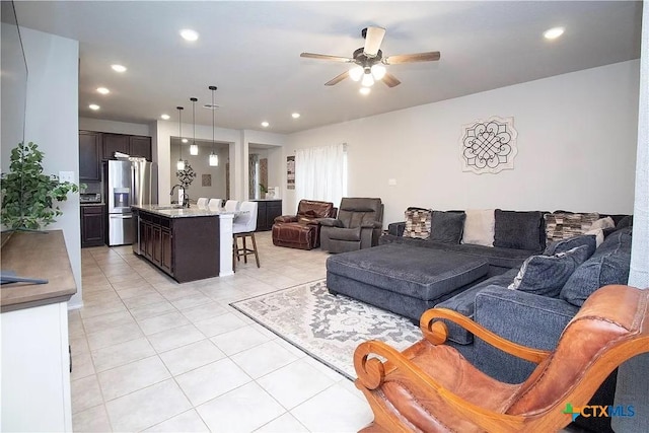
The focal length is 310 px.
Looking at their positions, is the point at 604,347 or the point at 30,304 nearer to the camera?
the point at 604,347

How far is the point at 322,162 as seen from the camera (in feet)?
23.2

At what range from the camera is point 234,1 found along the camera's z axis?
7.72 ft

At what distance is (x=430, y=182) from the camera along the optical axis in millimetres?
5227

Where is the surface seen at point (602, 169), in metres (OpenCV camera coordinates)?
(3.21, -0.54, 3.61)

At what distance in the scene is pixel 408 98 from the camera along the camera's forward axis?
4.86m

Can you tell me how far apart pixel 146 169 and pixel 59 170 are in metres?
3.58

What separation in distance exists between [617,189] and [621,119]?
0.77 metres

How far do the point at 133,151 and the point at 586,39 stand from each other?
740cm

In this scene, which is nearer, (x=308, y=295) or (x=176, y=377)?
(x=176, y=377)

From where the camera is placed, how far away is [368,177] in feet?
20.5

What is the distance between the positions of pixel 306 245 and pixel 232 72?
10.8 feet

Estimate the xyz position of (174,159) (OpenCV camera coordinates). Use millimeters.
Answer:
(-4811, -1827, 10055)

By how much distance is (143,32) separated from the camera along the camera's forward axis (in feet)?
9.29

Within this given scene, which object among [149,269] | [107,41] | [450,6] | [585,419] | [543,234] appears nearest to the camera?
[585,419]

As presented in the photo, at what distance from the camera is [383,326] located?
8.96ft

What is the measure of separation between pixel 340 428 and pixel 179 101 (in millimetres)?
5181

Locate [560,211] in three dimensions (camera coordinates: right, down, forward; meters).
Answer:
(2.86, -0.06, 3.79)

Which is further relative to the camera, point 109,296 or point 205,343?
point 109,296

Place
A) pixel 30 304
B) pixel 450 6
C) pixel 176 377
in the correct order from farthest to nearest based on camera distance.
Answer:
1. pixel 450 6
2. pixel 176 377
3. pixel 30 304

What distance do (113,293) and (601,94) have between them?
596 cm

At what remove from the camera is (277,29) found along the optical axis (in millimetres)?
2762

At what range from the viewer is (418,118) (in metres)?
5.33
